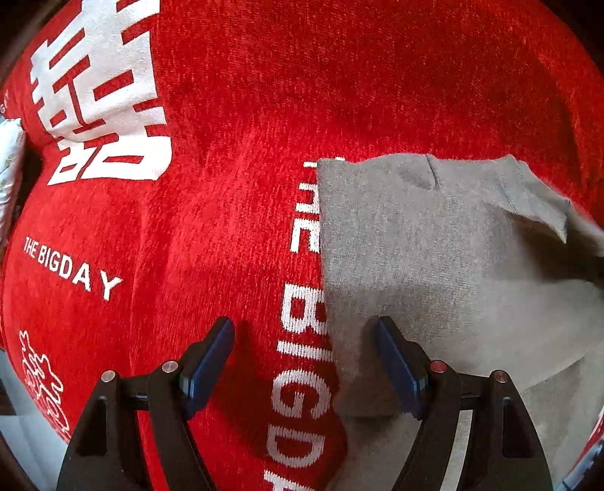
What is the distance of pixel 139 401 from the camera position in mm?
56

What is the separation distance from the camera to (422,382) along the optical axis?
0.215ft

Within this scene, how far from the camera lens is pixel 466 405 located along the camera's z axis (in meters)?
0.06

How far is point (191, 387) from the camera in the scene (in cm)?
6.6
